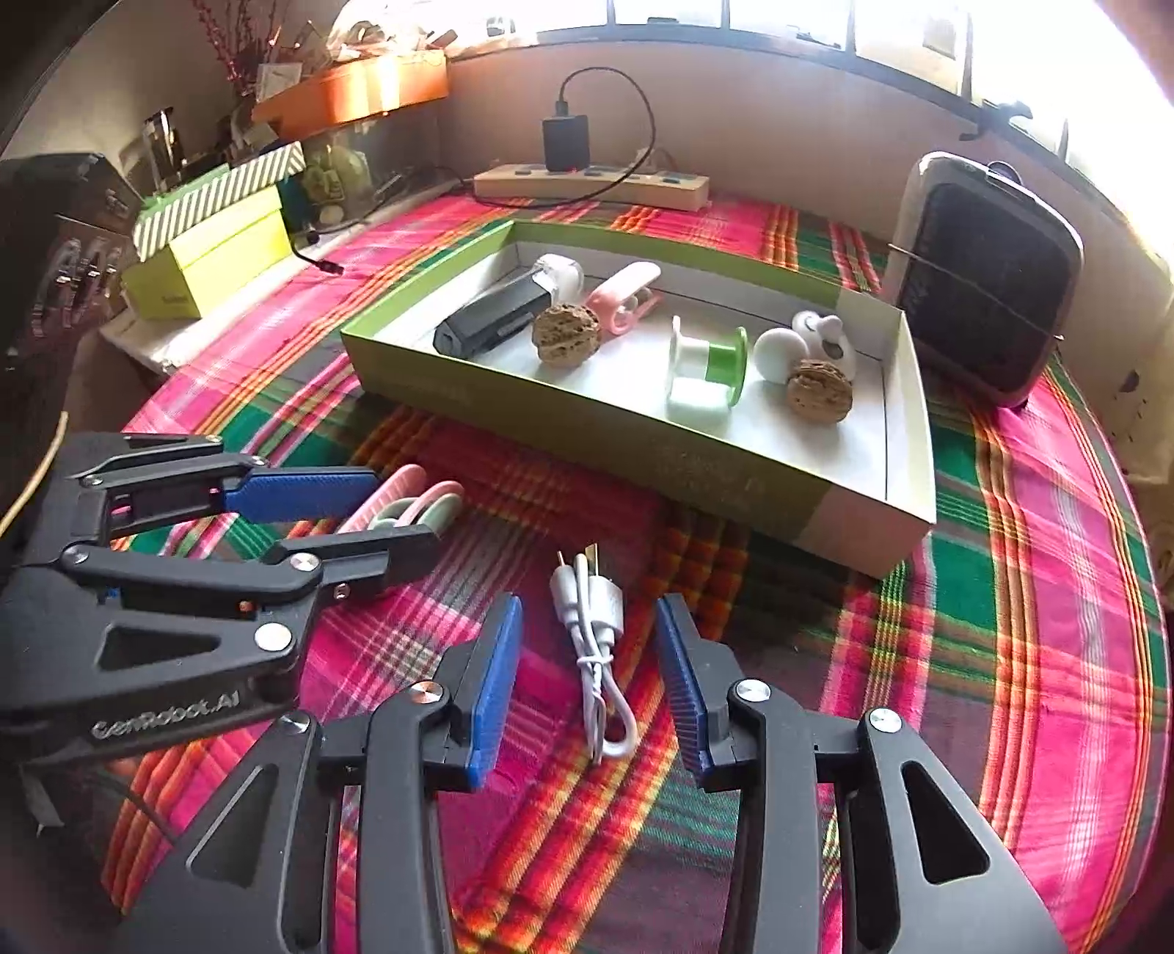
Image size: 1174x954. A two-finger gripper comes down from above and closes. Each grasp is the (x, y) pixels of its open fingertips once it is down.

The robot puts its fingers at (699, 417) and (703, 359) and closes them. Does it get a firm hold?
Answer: Yes

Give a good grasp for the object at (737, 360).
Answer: [[629, 381], [768, 395]]

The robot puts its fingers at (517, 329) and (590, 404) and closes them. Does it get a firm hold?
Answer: No

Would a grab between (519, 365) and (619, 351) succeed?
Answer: Yes

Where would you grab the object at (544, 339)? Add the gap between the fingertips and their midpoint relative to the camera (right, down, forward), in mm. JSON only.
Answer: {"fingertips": [[511, 358], [626, 354]], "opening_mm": 52, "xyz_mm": [-7, -61, 197]}

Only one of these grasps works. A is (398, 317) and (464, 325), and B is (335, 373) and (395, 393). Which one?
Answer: A

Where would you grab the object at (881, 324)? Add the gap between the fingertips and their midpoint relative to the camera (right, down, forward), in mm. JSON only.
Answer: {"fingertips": [[575, 313], [646, 332]], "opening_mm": 40, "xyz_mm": [13, -85, 216]}

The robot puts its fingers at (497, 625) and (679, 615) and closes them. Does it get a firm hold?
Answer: Yes

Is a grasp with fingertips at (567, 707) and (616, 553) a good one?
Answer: No

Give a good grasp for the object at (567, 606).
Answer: [[494, 663], [699, 617]]

